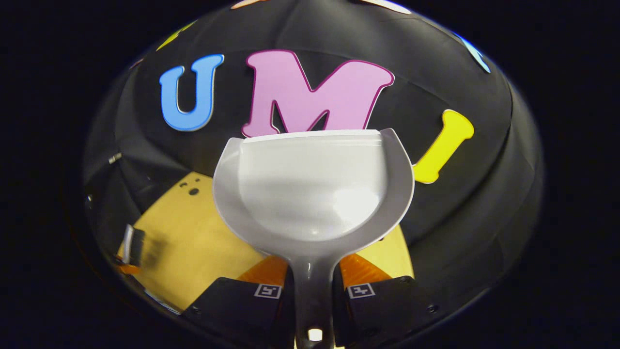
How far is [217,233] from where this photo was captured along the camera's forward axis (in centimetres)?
37.6

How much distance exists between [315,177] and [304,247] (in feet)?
0.281

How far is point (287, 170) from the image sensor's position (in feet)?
0.587

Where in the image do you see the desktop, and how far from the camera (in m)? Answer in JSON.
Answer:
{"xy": [193, 232], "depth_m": 0.348}

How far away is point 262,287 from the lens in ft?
0.208

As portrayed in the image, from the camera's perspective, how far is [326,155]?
17.7 centimetres

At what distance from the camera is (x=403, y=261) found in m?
0.361

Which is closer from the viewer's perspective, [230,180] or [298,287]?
[298,287]

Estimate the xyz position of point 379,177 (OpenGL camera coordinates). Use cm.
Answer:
(7.7, 0.1, -16.1)

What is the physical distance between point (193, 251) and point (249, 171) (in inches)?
14.64

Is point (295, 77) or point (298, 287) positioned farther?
point (295, 77)

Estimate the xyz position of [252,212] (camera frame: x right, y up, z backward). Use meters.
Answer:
(-0.067, -0.044, -0.164)

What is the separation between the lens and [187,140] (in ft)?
1.399

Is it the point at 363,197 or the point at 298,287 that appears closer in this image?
the point at 298,287

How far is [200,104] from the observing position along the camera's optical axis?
328 millimetres

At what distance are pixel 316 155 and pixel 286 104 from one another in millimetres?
238

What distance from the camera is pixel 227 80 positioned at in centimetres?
28.4
